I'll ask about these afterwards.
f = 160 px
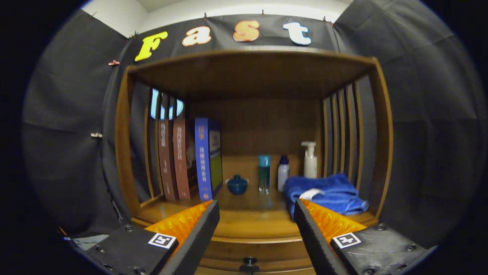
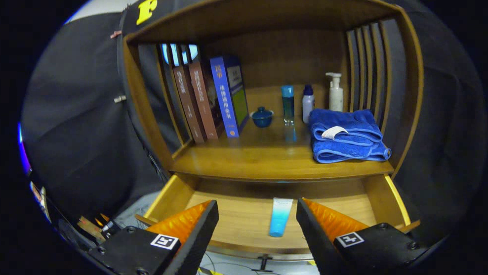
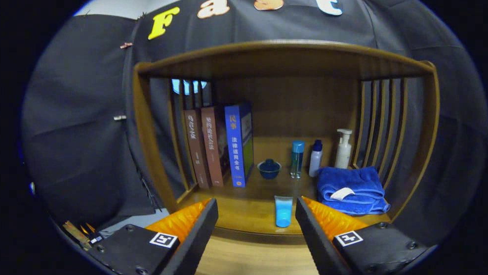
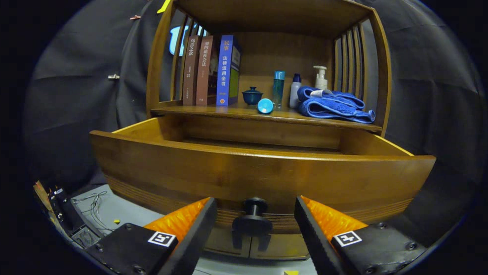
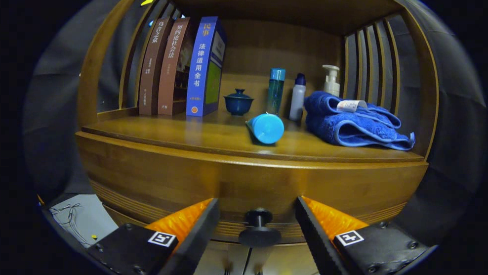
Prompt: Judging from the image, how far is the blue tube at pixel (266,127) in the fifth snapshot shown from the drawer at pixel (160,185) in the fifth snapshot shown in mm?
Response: 126

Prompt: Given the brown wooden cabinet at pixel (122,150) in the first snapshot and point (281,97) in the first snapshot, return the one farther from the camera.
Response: point (281,97) in the first snapshot

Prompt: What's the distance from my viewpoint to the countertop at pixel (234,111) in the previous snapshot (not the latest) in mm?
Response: 346

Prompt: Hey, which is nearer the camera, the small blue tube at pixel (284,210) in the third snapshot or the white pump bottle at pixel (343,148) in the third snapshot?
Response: small blue tube

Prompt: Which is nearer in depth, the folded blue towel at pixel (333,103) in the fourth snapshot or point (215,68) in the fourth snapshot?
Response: folded blue towel at pixel (333,103) in the fourth snapshot

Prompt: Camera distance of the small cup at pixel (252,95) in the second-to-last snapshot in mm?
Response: 522

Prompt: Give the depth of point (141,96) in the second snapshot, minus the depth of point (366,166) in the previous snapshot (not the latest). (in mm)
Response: 171

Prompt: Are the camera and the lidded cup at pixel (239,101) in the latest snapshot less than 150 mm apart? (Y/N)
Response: N

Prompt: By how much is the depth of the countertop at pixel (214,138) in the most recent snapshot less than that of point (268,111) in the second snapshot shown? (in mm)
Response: 341

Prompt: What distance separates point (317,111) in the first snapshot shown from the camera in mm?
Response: 581

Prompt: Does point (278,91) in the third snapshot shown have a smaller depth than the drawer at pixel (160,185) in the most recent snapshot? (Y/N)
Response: N

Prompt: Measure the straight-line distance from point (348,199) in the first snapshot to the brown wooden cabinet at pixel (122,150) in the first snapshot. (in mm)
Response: 506

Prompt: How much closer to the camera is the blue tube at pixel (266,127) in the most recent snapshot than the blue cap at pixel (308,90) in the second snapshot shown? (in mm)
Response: 291

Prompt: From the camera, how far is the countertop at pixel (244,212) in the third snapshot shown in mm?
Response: 356

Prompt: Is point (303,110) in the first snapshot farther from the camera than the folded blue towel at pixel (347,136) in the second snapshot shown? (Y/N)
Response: Y

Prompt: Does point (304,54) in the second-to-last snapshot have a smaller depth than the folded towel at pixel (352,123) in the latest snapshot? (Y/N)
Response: N

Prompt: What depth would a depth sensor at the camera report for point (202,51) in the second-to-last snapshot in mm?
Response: 443

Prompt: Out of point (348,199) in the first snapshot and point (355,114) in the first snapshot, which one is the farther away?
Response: point (355,114) in the first snapshot

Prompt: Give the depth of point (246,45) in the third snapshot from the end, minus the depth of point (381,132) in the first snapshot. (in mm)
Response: -47

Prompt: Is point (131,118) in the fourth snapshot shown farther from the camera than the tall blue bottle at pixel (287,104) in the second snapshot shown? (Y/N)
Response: Y

